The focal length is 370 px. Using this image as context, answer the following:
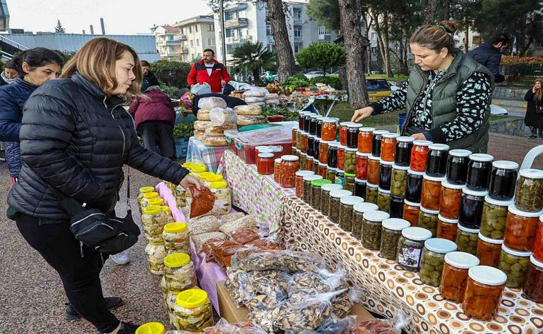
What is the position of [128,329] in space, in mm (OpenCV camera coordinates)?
(-850, 967, 2201)

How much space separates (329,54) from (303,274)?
11.7 metres

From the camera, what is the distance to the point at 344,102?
14008 millimetres

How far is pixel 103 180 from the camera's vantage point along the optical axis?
180 cm

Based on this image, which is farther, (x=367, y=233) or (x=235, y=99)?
(x=235, y=99)

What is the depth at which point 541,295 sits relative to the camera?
1.19 metres

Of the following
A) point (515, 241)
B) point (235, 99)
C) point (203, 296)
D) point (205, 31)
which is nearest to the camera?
point (515, 241)

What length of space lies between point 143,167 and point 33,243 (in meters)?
0.69

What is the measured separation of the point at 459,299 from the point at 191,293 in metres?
1.26

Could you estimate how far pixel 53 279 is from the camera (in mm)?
3062

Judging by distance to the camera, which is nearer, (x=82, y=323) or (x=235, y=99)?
(x=82, y=323)

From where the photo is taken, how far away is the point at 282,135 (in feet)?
11.6

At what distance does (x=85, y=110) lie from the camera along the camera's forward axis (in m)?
1.69

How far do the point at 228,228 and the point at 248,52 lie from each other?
12.2 metres

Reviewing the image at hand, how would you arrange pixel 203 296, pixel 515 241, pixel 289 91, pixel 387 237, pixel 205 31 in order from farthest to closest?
1. pixel 205 31
2. pixel 289 91
3. pixel 203 296
4. pixel 387 237
5. pixel 515 241

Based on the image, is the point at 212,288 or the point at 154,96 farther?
the point at 154,96

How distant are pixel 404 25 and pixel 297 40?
1236 inches

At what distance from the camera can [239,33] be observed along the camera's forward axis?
53.8 m

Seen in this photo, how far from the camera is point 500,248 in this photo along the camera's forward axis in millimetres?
1307

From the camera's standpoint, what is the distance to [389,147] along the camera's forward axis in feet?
5.72

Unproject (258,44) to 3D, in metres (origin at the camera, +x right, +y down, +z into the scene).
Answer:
(-0.50, -4.85, 14.64)

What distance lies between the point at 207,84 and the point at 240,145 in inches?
147

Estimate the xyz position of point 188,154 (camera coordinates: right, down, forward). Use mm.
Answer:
(-1215, -182, 5418)
